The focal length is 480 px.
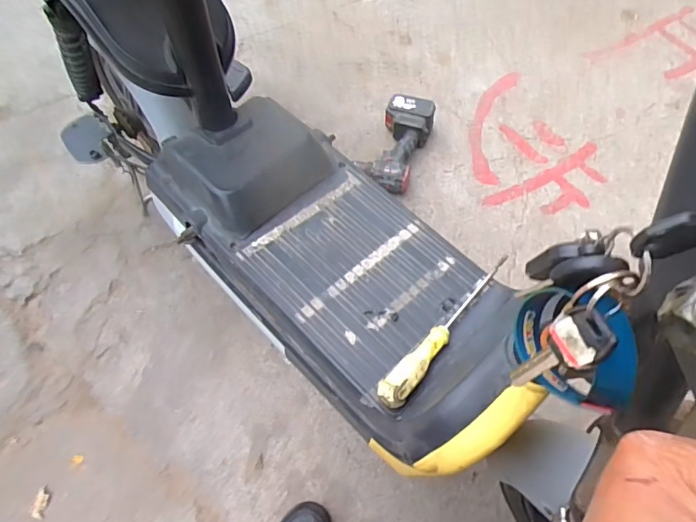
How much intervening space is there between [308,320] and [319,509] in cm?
35.1

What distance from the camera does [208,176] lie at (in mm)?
632

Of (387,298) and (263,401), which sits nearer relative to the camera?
(387,298)

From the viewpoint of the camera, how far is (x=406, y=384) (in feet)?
1.680

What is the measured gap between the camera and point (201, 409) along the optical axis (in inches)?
33.39

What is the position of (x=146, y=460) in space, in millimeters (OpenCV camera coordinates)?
(-337, 335, 813)

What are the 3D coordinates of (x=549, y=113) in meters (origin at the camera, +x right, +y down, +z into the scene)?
(0.509, -0.372, 1.204)

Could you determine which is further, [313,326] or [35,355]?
[35,355]

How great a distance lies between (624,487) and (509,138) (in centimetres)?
111.3

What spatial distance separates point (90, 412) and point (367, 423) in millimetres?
567

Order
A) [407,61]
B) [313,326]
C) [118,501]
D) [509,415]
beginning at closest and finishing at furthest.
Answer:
[509,415] → [313,326] → [118,501] → [407,61]

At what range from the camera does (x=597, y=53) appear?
4.354ft

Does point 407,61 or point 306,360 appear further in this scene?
point 407,61

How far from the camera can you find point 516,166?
1.123 meters

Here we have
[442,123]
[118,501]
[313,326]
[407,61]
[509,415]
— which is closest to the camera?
[509,415]

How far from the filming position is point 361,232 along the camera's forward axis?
64.7 centimetres

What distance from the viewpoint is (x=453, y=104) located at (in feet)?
4.022

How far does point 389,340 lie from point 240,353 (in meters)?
0.411

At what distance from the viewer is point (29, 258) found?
102.5 centimetres

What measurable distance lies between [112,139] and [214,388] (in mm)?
501

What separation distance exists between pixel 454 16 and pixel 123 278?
1.161 m

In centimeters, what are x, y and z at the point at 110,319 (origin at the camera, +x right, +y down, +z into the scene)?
(-46.3, 11.4, 94.7)

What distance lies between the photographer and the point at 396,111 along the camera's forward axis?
1.116m
